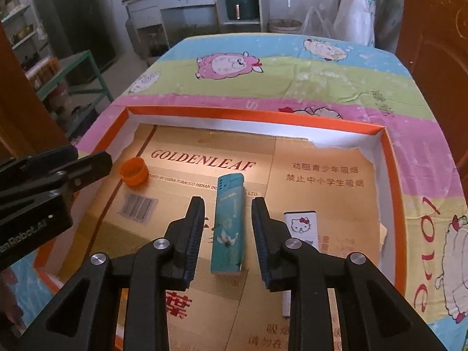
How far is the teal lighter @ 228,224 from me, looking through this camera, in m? 0.150 m
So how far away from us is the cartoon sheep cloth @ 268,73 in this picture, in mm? 315 mm
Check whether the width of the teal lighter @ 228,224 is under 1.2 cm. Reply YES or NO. NO
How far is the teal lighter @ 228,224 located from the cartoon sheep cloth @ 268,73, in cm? 24.6 cm
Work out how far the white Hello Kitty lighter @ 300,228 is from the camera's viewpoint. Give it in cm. 13.9 cm
